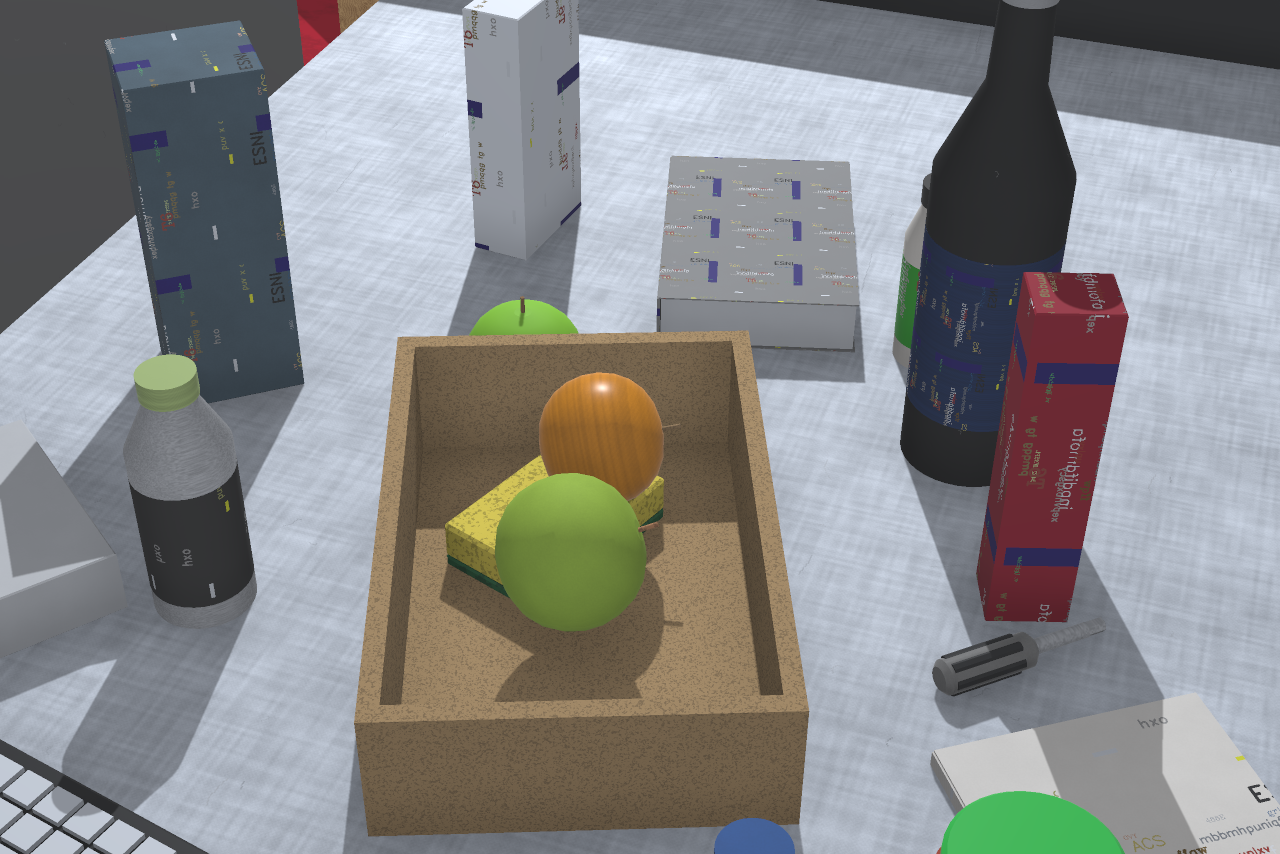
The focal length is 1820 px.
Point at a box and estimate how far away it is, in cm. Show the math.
Pixel: (1049, 443)
Edge pixels: (997, 438), (1100, 455)
Size in the image = √((1100 − 997)² + (455 − 438)²) = 104 px
Real size ≈ 5.1 cm
Distance from the camera = focal length × real size ÷ size in the image = 1820 × 5.1 ÷ 104 = 89.2 cm
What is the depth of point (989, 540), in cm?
95.2
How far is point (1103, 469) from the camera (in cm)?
106.5
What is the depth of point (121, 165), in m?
1.567
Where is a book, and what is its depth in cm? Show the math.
Pixel: (760, 252)
Edge pixels: (662, 250), (855, 257)
Size in the image = √((855 − 662)² + (257 − 250)²) = 193 px
Real size ≈ 12.5 cm
Distance from the camera = focal length × real size ÷ size in the image = 1820 × 12.5 ÷ 193 = 117.9 cm
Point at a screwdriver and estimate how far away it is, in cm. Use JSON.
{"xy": [1002, 657], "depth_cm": 91.5}
